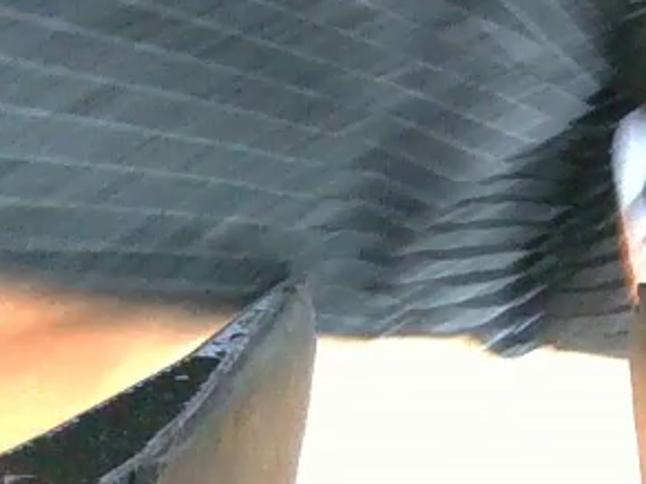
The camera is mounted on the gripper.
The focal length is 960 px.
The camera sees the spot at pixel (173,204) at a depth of 145 millimetres.
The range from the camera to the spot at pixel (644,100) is 171 millimetres.
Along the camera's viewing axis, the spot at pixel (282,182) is 155 millimetres out.
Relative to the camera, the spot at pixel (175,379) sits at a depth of 107 millimetres.
